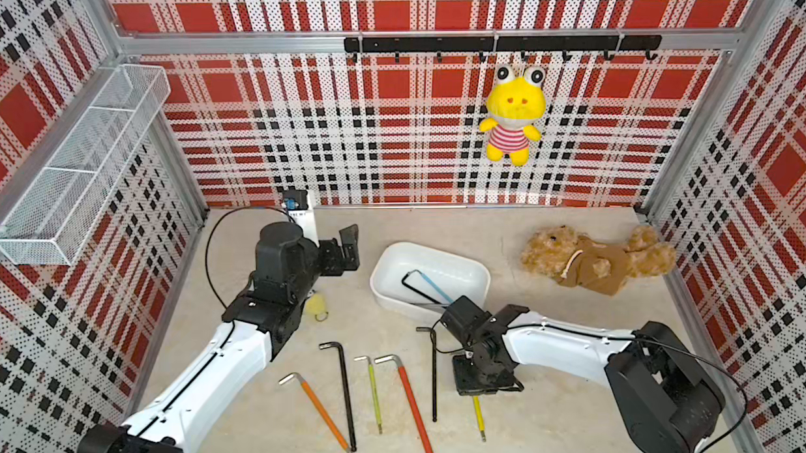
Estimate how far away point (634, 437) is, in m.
0.527
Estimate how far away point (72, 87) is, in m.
0.818
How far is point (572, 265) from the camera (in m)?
1.024
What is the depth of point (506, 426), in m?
0.889
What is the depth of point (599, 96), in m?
1.043
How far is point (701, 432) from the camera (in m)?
0.497
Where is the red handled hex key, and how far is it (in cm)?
(412, 399), 91.2 cm
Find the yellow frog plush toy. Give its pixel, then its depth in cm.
(516, 99), 93.1 cm
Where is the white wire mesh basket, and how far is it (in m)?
(55, 215), 0.706 m
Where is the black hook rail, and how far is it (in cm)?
(605, 43), 91.7 cm
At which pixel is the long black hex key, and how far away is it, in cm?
(351, 429), 87.5 cm
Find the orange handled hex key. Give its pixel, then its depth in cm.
(315, 400), 91.5 cm
